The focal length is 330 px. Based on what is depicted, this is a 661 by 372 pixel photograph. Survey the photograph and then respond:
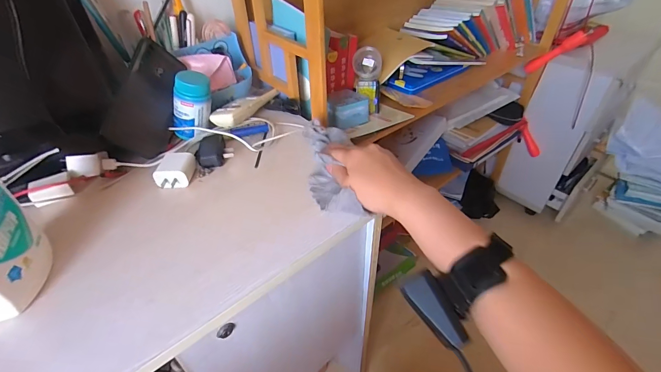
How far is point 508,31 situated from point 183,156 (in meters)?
0.954

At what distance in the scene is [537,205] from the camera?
1.284m

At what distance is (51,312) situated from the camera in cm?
31.8

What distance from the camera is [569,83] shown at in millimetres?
1082

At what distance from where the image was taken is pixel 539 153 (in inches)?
46.30

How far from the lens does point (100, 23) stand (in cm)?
47.0

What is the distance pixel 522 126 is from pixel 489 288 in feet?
3.492

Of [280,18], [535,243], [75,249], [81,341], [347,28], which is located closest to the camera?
[81,341]

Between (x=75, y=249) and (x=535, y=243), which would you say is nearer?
(x=75, y=249)

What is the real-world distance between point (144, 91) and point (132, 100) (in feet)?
0.081

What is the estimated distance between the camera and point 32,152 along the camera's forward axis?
18.17 inches

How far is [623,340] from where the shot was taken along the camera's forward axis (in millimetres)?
1207

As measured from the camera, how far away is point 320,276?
0.464 meters

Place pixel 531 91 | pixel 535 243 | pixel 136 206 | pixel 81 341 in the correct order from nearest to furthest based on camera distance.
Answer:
pixel 81 341 → pixel 136 206 → pixel 531 91 → pixel 535 243

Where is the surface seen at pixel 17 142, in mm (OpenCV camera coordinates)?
(-423, -59, 452)

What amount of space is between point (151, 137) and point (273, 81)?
24.0 centimetres

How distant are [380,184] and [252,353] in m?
0.289

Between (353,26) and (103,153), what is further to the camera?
(353,26)

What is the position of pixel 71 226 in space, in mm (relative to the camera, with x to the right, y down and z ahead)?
(-310, 49, 401)

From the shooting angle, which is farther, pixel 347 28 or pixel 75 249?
pixel 347 28

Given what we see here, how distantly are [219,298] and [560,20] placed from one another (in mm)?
1153

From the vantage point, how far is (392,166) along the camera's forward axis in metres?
0.369

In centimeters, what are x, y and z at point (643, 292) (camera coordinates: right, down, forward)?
(120.2, 41.0, 128.4)
